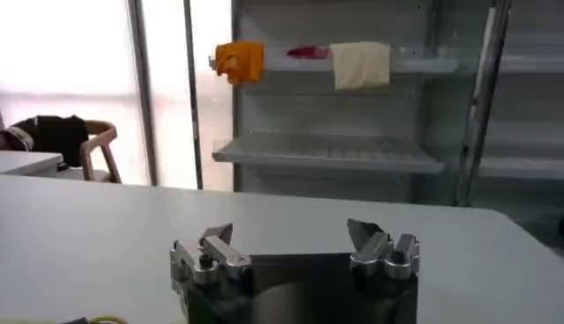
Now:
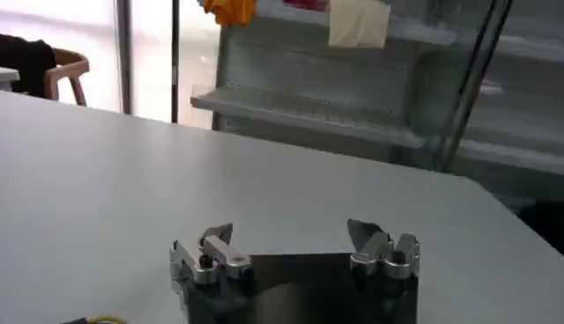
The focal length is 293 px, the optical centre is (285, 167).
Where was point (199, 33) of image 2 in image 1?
[212, 88]
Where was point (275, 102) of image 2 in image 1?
[291, 145]
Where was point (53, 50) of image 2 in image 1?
[85, 123]
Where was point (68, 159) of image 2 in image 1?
[117, 245]
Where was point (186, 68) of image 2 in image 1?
[205, 125]
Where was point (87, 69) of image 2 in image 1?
[115, 136]
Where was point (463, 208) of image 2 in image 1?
[493, 247]
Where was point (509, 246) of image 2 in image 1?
[549, 289]
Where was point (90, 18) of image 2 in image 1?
[114, 89]
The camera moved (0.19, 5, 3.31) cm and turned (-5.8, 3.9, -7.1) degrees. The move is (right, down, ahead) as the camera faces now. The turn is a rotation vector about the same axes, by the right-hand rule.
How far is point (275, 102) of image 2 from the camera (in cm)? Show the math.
Same point in image 1: (291, 145)
Lens distortion: small
Corrected for the turn = (291, 145) rotated by (5.8, -3.9, 7.1) degrees = (276, 115)
Shift in y = 115 − 102 = 13 px
Pixels from centre = 115 − 167 = -52 px
Depth = (focal length × move down − pixels from centre × move ahead) / shift = (293 × 5 − (-52) × 3.31) / 13 = (1465 − (-172.12)) / 13 = 1637.12 / 13 = 125.9 cm
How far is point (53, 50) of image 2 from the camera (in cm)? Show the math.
Same point in image 1: (85, 123)
Lens distortion: small
Corrected for the turn = (85, 123) rotated by (5.8, -3.9, 7.1) degrees = (58, 61)
Shift in y = 61 − 50 = 11 px
Pixels from centre = 61 − 167 = -106 px
Depth = (focal length × move down − pixels from centre × move ahead) / shift = (293 × 5 − (-106) × 3.31) / 11 = (1465 − (-350.86)) / 11 = 1815.86 / 11 = 165.1 cm
